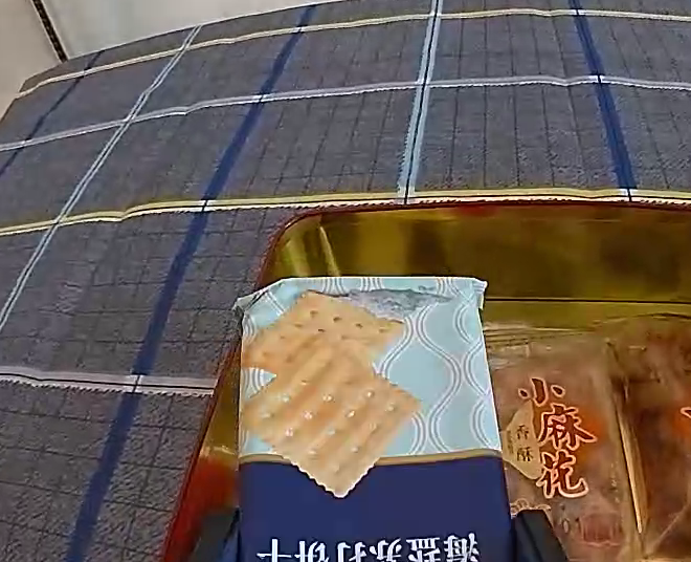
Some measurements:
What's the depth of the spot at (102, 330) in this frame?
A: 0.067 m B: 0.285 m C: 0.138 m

B

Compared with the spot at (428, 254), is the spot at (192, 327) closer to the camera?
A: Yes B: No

B

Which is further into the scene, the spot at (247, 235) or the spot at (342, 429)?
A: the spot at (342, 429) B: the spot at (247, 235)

B

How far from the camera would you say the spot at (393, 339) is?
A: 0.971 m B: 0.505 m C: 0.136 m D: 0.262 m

C

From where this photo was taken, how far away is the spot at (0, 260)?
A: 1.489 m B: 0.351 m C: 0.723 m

B

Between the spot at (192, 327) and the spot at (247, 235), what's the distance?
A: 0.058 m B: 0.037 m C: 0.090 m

A

